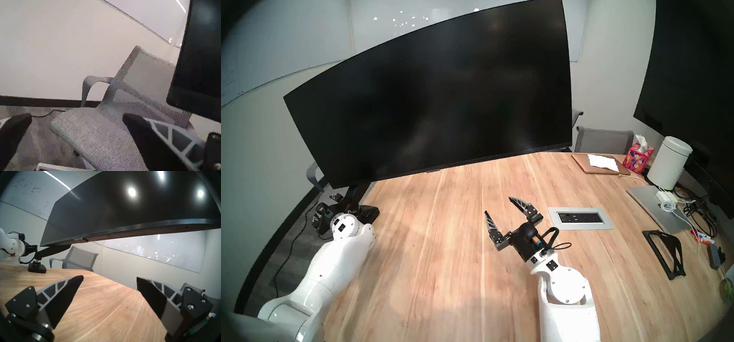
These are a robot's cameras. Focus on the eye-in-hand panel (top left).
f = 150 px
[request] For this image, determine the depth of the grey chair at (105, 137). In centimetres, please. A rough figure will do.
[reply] 70
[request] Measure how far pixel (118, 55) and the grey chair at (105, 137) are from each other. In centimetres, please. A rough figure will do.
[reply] 128
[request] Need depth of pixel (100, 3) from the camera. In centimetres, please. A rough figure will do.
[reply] 133
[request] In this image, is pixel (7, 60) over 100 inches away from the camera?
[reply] no
